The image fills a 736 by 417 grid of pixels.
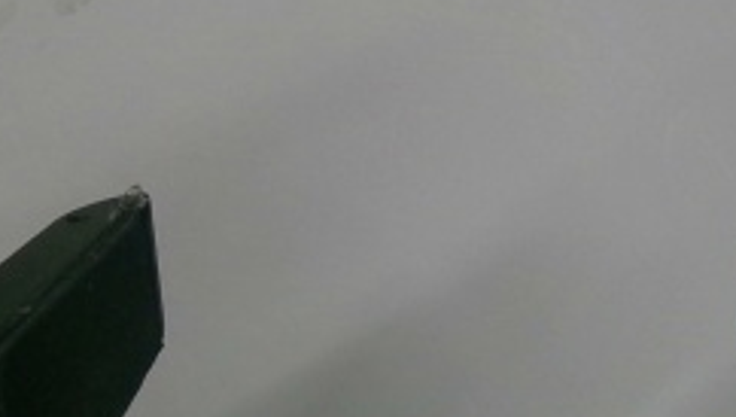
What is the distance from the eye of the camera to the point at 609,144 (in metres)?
0.173

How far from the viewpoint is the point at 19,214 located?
0.548 feet

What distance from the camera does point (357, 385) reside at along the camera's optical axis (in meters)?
0.142

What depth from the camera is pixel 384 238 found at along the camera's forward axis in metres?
0.160

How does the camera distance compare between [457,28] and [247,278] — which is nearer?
[247,278]

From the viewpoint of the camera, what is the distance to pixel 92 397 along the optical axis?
0.255ft

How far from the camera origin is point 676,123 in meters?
0.176

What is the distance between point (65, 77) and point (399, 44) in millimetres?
97

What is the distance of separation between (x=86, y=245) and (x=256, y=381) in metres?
0.073

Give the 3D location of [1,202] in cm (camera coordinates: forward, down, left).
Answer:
(16.9, -0.2, 9.3)

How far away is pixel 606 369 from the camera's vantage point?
142 mm

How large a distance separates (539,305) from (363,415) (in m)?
0.046

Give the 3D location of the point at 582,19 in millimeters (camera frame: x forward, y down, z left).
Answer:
(197, -58, -65)

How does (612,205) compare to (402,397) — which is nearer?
(402,397)

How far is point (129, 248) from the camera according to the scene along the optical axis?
0.282 feet

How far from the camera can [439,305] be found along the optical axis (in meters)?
0.151

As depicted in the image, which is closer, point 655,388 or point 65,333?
point 65,333

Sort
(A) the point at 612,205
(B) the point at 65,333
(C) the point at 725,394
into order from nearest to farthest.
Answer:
(B) the point at 65,333, (C) the point at 725,394, (A) the point at 612,205

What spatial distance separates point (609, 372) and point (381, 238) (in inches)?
2.32

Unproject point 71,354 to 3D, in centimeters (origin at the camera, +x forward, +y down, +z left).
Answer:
(7.3, 1.6, 3.2)

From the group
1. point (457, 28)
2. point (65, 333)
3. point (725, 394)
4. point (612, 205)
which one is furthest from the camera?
point (457, 28)

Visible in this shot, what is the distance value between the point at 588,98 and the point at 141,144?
0.403 feet
